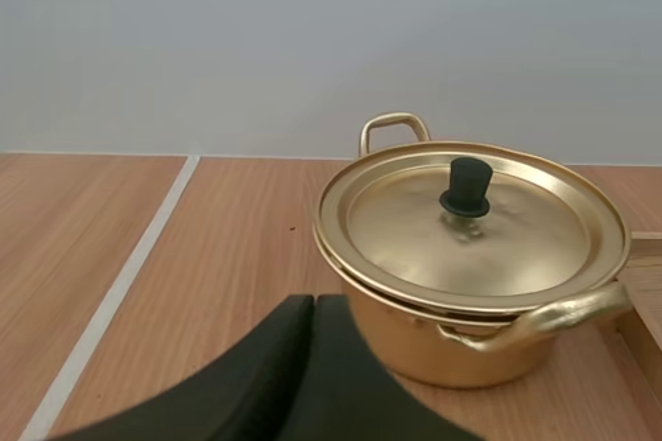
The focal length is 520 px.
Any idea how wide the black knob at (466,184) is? 0.021 m.
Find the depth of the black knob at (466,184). 0.272 m.
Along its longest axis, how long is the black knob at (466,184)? 0.032 m.
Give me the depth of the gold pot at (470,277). 0.242 m.
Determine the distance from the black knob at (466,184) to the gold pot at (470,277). 0.054 m.
